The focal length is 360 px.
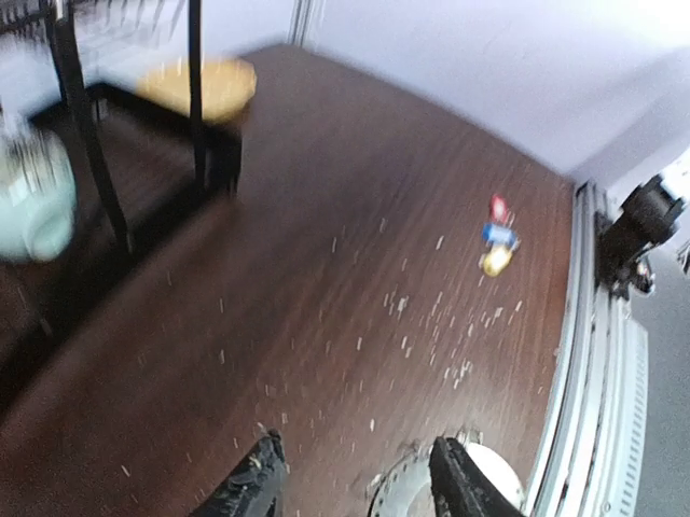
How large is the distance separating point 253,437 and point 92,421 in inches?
5.09

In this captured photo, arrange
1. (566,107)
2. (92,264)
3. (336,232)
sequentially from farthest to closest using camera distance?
(566,107), (336,232), (92,264)

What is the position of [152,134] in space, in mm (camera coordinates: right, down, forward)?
(-258, -171, 390)

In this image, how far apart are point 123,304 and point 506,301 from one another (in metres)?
0.38

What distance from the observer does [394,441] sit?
0.26 metres

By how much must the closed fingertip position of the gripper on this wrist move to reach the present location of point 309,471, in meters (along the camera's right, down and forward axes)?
(-0.034, 0.095, 0.142)

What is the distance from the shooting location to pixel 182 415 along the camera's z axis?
0.772ft

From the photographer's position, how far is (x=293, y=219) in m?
0.37

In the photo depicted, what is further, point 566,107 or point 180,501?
point 566,107

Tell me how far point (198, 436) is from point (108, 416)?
2.94 inches

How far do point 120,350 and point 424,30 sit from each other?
28.95 inches

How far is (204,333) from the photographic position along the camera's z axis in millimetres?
277

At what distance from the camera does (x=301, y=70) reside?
0.58 m

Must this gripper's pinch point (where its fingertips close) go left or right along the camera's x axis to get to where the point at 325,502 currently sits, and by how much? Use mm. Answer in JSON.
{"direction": "left", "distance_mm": 23}

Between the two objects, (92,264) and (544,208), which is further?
(544,208)

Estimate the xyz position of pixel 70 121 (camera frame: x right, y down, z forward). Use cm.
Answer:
(-38.9, -20.2, 36.1)

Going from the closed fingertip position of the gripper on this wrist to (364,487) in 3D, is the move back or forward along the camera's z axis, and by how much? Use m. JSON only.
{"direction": "forward", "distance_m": 0.144}

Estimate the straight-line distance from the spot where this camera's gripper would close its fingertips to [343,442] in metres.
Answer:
0.18

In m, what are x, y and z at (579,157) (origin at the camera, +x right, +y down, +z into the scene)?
(0.450, -0.224, 0.611)

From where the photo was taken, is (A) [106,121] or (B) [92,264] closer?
(B) [92,264]

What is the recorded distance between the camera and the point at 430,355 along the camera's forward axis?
1.037ft

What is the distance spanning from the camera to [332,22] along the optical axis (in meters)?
0.69

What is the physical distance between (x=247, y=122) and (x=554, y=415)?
51.1 centimetres

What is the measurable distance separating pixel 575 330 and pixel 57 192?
0.55 m

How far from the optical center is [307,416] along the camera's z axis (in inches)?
10.25

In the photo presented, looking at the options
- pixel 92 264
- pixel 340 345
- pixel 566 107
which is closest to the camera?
pixel 92 264

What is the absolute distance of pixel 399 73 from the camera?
2.307ft
